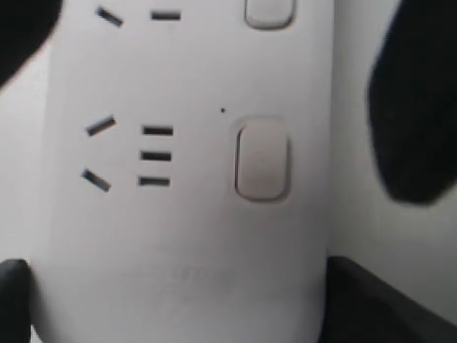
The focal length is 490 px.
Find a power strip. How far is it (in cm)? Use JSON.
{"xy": [178, 259], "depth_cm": 11.1}
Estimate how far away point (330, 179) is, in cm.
13.9
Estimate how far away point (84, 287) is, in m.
0.112
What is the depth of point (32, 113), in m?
0.149
